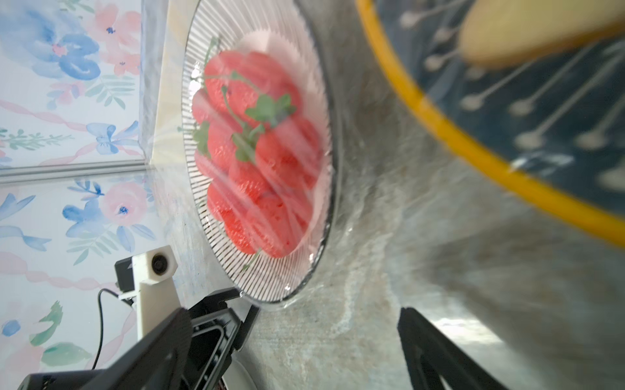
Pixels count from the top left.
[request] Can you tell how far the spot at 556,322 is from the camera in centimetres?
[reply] 7.8
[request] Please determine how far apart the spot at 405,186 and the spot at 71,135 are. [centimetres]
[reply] 81.0
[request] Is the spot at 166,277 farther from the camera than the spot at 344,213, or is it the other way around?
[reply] spot at 166,277
